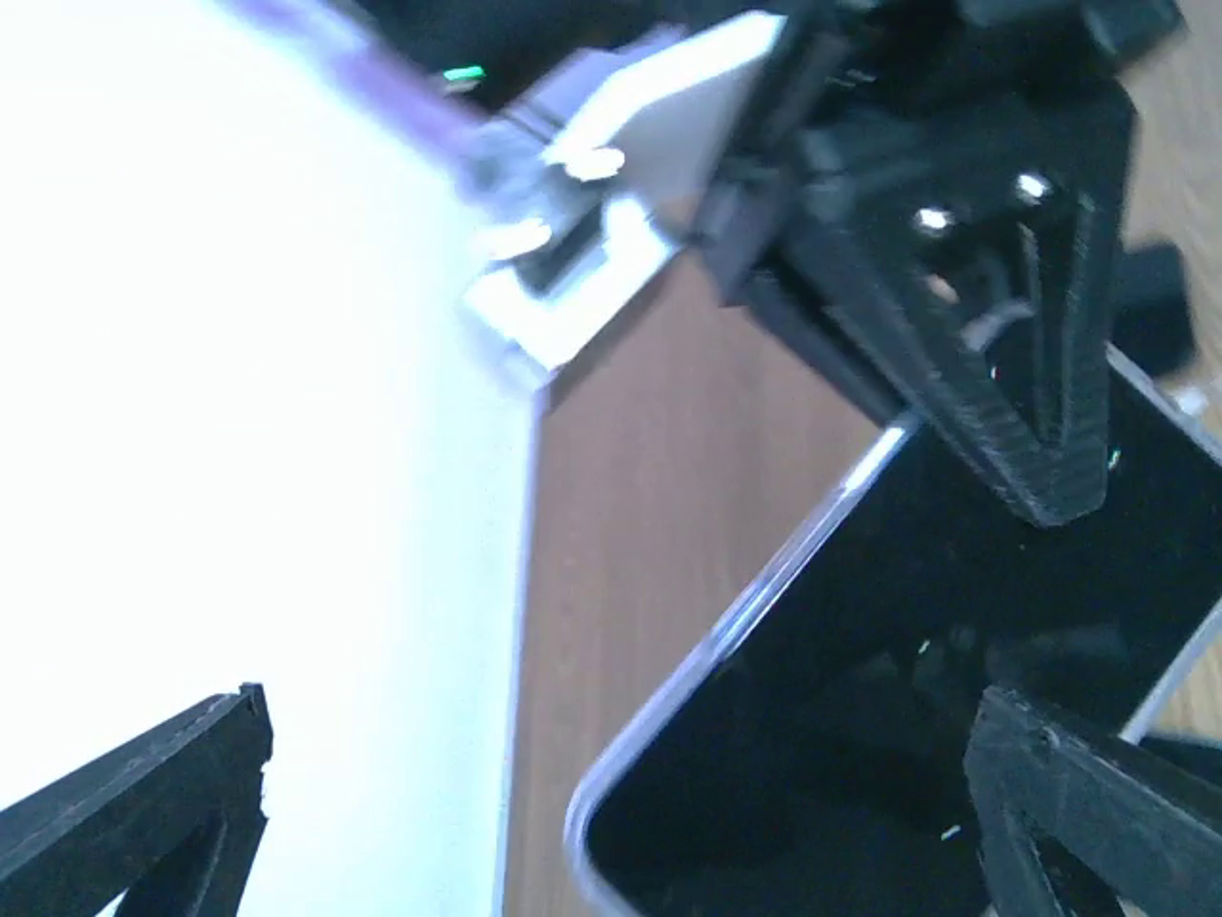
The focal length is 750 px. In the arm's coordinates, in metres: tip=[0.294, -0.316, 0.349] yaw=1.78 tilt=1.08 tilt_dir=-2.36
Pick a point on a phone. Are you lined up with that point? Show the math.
Phone: pixel (787, 778)
Where the gripper would land if lowered straight down: (899, 746)
Error right in the image ≈ -0.017 m
Error up in the image ≈ -0.006 m
Image right, in the arm's axes = (cos(yaw), sin(yaw)) = (cos(1.78), sin(1.78)) = (-0.208, 0.978)
Image up, in the arm's axes = (-sin(yaw), cos(yaw)) = (-0.978, -0.208)
Move = error right × image right + error up × image up = -0.017 × (-0.208, 0.978) + (-0.006) × (-0.978, -0.208) = (0.009, -0.015) m
Goal = tip + move = (0.294, -0.316) + (0.009, -0.015) = (0.303, -0.331) m
Distance to move = √(0.009² + (-0.015)²) = 0.017 m
Lined up (within 0.02 m)? 0.017 < 0.02, so yes
